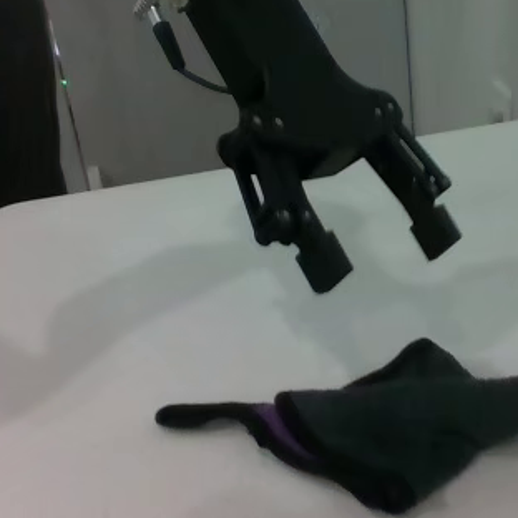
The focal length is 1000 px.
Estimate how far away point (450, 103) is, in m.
1.889
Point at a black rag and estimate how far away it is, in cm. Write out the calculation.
Pixel: (395, 434)
Opposite edges: (355, 382), (389, 512)
Apparent size = sqrt((389 - 355)^2 + (512 - 382)^2) = 134 px
True size ≈ 6.3 cm
Depth = focal length * true size / apparent size = 1000 * 6.3 / 134 = 47.0 cm
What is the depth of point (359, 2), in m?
1.972
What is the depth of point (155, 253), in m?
0.636
